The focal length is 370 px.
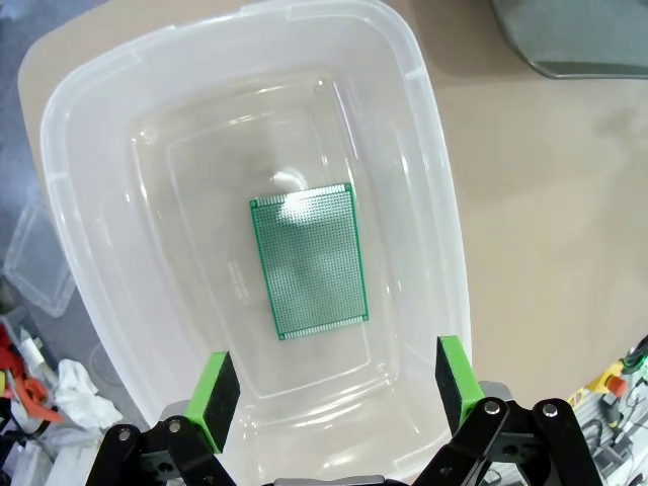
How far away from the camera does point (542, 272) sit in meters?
0.354

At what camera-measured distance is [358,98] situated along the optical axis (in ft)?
0.894

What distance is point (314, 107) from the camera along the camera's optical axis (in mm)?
270

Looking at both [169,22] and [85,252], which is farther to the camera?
[169,22]

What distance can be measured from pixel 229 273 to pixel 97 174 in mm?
134

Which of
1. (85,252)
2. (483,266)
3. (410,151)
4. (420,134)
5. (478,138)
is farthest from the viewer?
(483,266)

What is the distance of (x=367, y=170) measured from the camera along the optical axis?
29.0 cm

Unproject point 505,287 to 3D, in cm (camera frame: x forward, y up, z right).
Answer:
(34.7, -4.0, 18.8)

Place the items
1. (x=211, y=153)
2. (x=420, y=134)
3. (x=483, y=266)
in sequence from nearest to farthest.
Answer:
(x=420, y=134), (x=211, y=153), (x=483, y=266)

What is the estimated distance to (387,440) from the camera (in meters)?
0.367

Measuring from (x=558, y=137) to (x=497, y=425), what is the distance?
1.151 feet

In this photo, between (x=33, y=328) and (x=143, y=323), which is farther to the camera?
(x=33, y=328)

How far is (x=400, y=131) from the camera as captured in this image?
22.5 centimetres

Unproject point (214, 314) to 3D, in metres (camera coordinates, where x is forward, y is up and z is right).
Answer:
(0.294, -0.055, -0.092)

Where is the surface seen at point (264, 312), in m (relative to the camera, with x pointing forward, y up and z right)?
(0.303, -0.054, -0.050)

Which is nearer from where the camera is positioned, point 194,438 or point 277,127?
point 194,438

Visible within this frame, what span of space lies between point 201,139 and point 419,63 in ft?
0.548

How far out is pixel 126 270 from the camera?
21.8cm

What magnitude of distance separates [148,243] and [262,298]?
0.342 ft

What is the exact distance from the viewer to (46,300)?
120.5 centimetres

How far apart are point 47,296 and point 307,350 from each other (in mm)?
1438

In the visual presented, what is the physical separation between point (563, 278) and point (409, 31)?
1.109 ft

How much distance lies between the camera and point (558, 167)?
1.076ft
